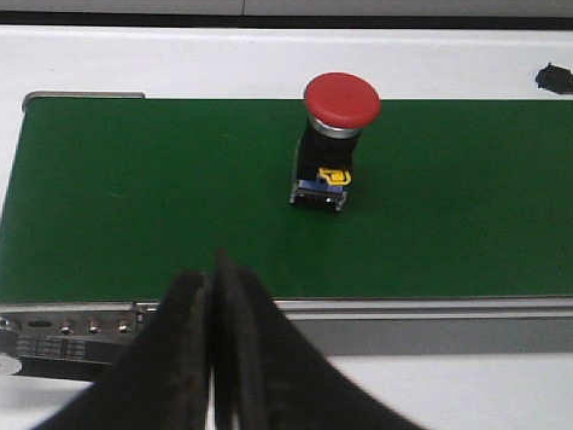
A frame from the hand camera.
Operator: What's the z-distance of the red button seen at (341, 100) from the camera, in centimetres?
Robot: Somewhere near 30.2 centimetres.
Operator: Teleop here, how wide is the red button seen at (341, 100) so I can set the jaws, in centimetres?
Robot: Best guess: 3.7 centimetres.
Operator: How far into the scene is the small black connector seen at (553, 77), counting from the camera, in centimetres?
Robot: 52.1 centimetres.
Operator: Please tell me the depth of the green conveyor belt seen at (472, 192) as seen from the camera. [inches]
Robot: Maybe 14.2 inches.
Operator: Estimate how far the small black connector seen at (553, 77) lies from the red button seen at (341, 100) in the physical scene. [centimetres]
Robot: About 32.1 centimetres.
